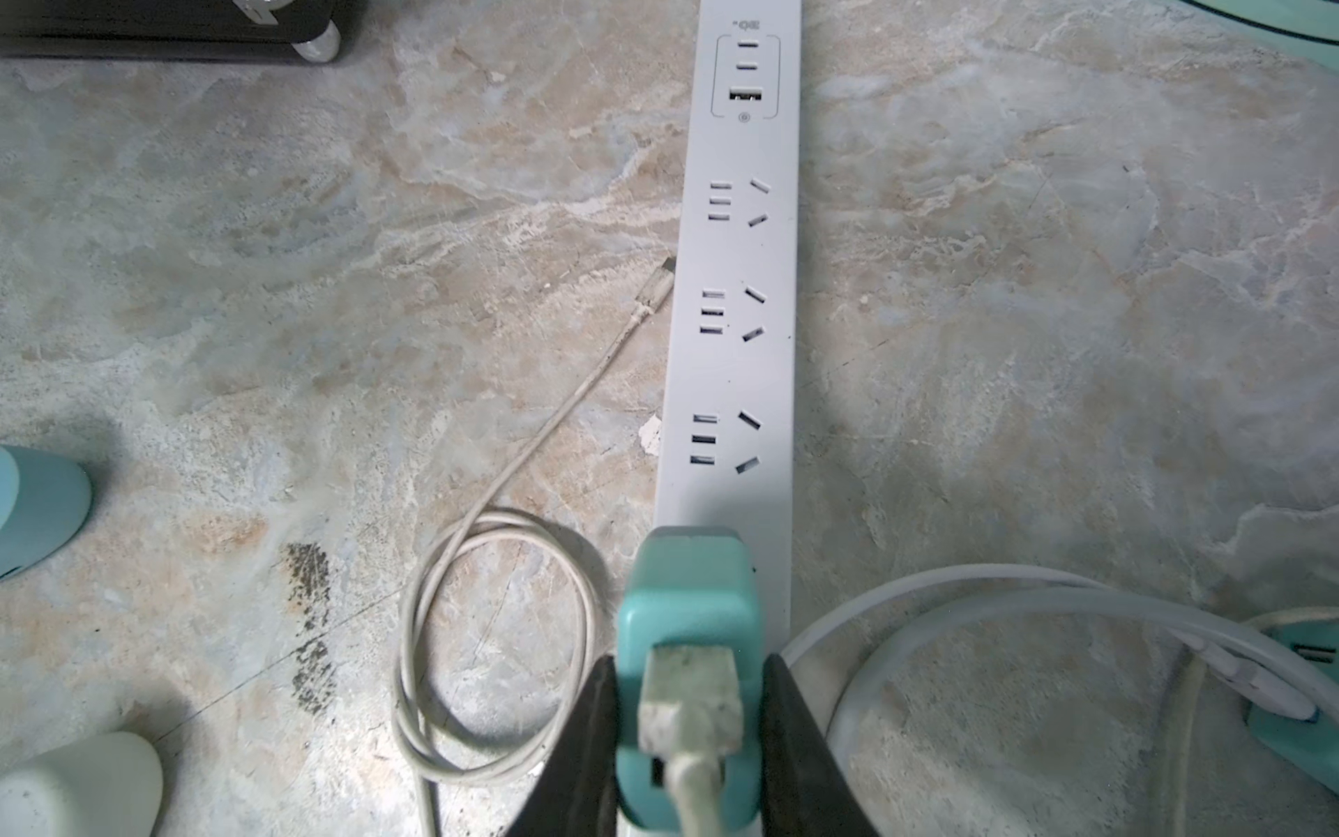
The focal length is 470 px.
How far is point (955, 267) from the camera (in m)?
0.20
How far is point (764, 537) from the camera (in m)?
0.14
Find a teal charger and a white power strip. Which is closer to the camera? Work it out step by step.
Teal charger: at (690, 600), depth ≈ 7.7 cm
White power strip: at (727, 434), depth ≈ 15.1 cm
Depths: 7.7 < 15.1
Closer to the camera: teal charger
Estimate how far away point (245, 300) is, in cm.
20.4
